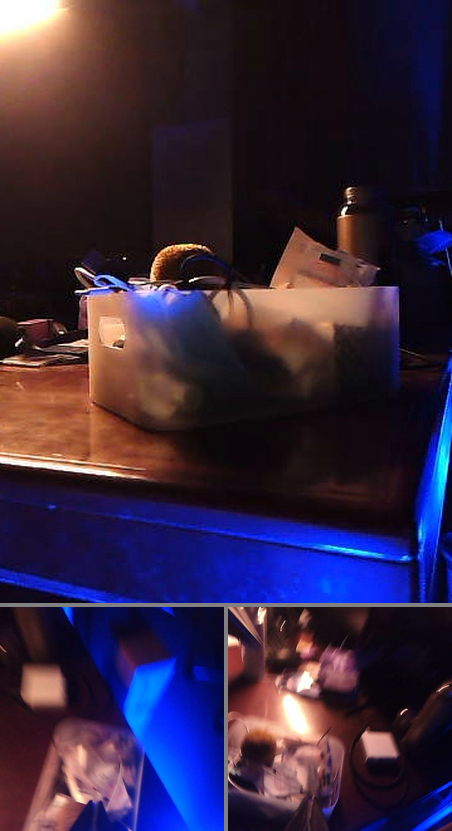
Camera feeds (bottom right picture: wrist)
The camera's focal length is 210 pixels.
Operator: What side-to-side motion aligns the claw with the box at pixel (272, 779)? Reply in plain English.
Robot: Estimate: 9.4 centimetres to the left.
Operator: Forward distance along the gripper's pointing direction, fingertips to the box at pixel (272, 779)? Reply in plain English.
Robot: About 19.1 centimetres, forward only.
